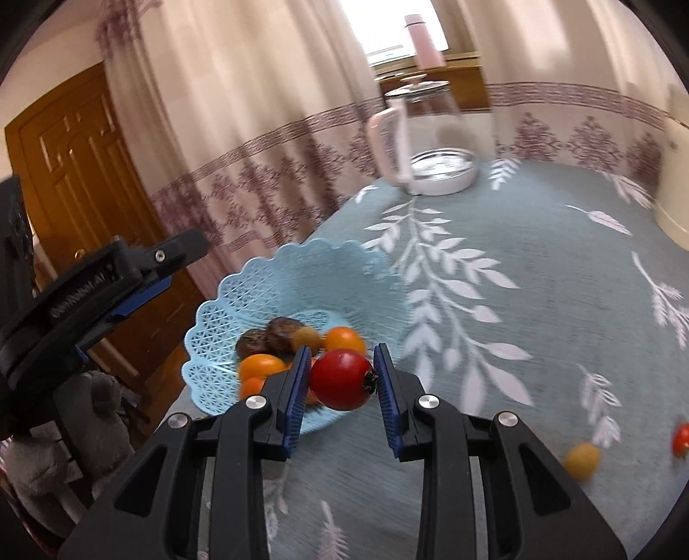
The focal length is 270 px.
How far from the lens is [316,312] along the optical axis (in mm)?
296

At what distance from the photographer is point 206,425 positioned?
0.233 ft

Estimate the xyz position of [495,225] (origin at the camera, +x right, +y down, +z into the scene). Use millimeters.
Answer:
(203, -78, 305)

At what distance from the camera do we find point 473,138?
1.698 ft

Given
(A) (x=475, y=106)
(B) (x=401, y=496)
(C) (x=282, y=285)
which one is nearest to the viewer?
(B) (x=401, y=496)

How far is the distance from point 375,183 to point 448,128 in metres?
0.213

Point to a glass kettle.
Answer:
(424, 138)

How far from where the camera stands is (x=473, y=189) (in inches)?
15.54

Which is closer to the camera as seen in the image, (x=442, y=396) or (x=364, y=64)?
(x=442, y=396)

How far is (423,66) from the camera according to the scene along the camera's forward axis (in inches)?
18.11

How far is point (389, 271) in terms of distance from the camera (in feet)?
0.788

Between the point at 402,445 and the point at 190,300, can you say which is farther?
the point at 190,300

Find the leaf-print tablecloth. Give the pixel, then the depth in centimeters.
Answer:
(538,241), 25.6 centimeters

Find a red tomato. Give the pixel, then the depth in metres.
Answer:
(341, 379), 0.104 metres

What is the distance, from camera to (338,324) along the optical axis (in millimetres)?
273

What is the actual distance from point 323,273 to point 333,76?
1.787 feet

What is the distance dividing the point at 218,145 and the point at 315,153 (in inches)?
17.32

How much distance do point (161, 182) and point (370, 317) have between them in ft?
4.714

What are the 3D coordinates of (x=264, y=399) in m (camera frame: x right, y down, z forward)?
(-0.025, 0.037, 0.078)

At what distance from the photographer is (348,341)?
21.4 centimetres
